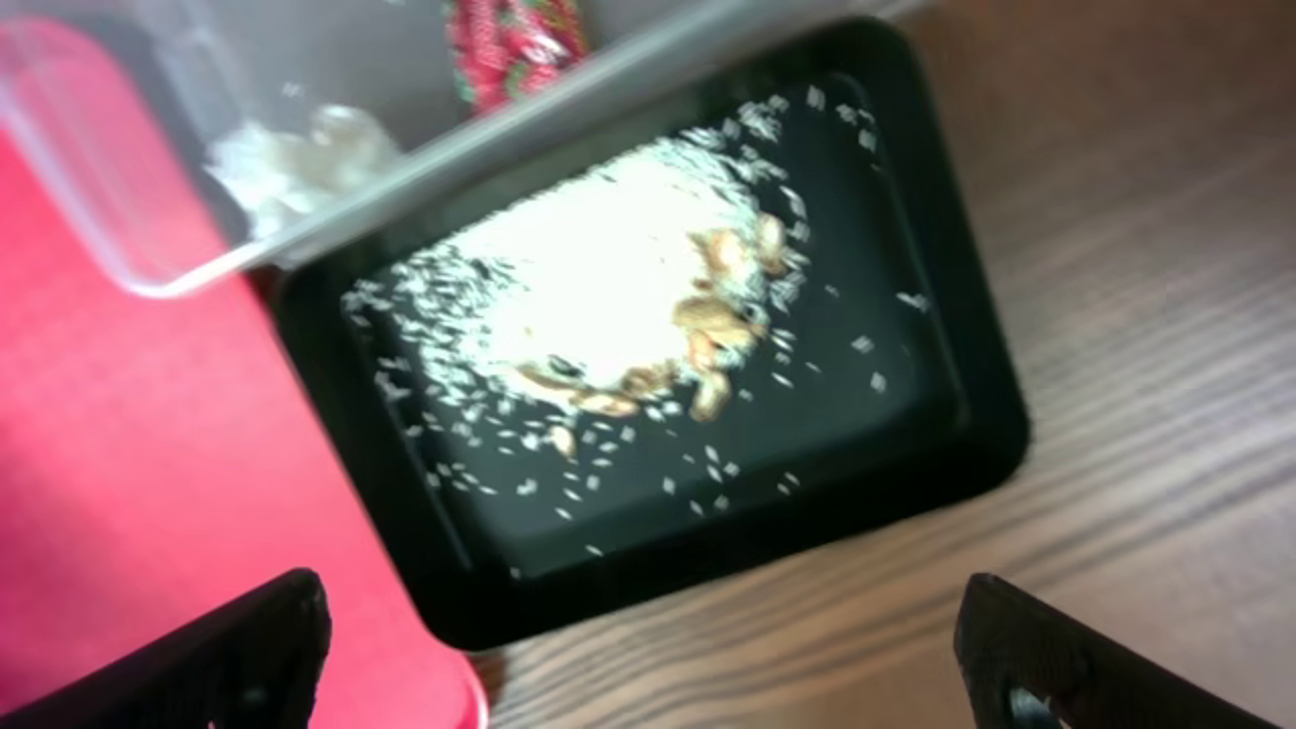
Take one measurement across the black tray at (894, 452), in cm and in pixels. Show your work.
Physical span ≈ 27.2 cm
Edges: (358, 491), (968, 233)
Span in the image = √((968 - 358)² + (491 - 233)²) = 662 px
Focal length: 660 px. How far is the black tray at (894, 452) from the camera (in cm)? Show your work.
Distance = focal length · physical span / span in the image = 660 · 27.2 / 662 = 27.1 cm
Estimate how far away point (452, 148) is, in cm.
18.8
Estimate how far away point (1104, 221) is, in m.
0.266
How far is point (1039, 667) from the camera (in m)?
0.076
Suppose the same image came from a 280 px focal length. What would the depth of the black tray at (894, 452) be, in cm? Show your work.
Distance = focal length · physical span / span in the image = 280 · 27.2 / 662 = 11.5 cm
